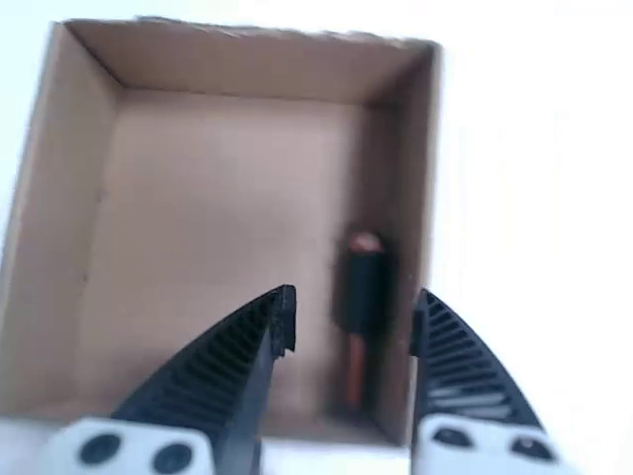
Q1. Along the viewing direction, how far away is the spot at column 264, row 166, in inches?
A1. It's roughly 8.7 in from the lens.

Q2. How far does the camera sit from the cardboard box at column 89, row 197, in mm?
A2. The cardboard box at column 89, row 197 sits about 211 mm away.

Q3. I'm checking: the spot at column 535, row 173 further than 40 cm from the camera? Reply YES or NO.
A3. NO

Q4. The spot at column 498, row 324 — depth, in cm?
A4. Close to 21.3 cm.

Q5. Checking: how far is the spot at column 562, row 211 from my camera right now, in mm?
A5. Its depth is about 219 mm.

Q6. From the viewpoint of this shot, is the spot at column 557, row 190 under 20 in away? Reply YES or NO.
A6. YES

